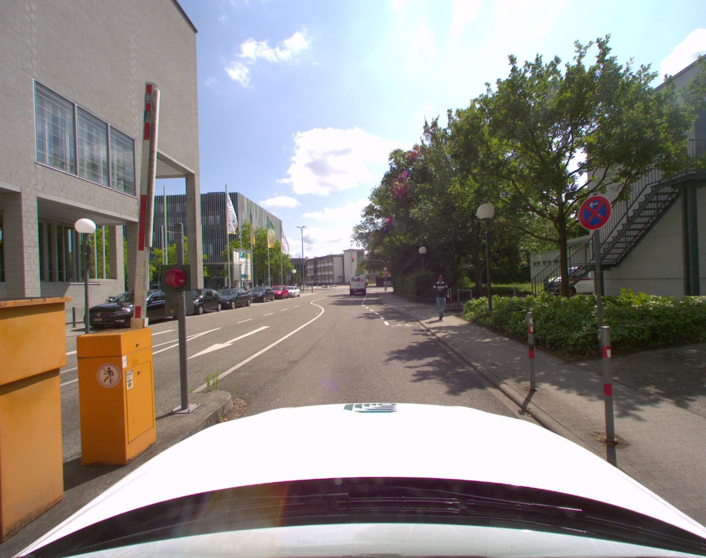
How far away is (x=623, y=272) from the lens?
1289 cm

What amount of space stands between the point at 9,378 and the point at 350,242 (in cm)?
4036

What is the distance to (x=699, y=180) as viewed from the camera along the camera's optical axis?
9.53m

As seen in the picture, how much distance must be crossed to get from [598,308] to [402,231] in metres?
22.1

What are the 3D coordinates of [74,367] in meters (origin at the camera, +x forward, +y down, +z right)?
(6.48, 1.70, -5.36)

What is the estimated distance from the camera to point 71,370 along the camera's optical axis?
20.3 feet

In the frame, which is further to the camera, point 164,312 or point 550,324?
point 550,324

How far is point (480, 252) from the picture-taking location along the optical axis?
26110 mm

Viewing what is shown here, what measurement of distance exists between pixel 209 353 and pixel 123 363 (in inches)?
193

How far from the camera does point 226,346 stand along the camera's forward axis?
8.18m

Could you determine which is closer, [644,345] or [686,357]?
[686,357]

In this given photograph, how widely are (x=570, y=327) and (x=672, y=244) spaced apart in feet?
27.6

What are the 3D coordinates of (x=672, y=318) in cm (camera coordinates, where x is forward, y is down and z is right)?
(541, 68, 558)

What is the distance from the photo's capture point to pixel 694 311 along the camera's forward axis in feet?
18.9

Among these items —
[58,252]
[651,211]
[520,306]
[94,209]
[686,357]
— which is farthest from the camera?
[58,252]

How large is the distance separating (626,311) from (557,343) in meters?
1.63

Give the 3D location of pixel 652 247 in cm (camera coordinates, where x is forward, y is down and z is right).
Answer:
(1149, -113, 1108)

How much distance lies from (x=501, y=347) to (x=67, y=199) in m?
16.2

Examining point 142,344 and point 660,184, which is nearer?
point 142,344

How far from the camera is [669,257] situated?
427 inches

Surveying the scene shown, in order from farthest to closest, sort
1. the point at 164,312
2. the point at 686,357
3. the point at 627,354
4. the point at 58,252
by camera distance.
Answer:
the point at 58,252 > the point at 627,354 > the point at 686,357 > the point at 164,312

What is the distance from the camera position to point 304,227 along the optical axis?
243ft

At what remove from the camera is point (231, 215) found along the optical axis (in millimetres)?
27740
